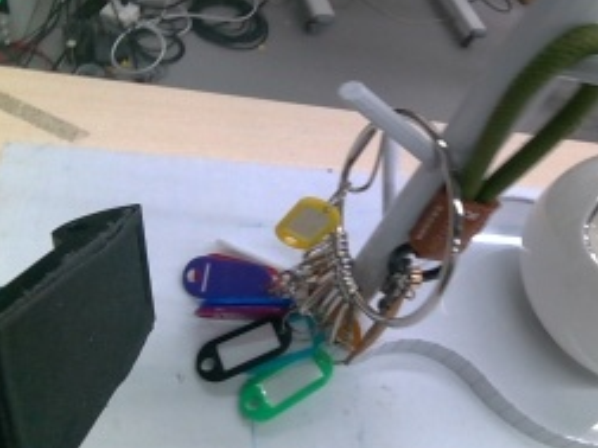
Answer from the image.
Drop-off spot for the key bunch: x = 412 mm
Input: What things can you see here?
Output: Keys with coloured tags, a metal ring, a grey stand with a peg, a green cord, a round white object, a table, cables and a dark gripper finger.
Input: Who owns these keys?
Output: The photo can't tell me that.
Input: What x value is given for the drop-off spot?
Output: 412 mm
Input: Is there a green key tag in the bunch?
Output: Yes, there is.
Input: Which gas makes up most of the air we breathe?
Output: Nitrogen.
Input: Calculate the distance from the spot at pixel (542, 155) to the white stand seen at (506, 60). Give it in mm. Digits only.
Output: 32
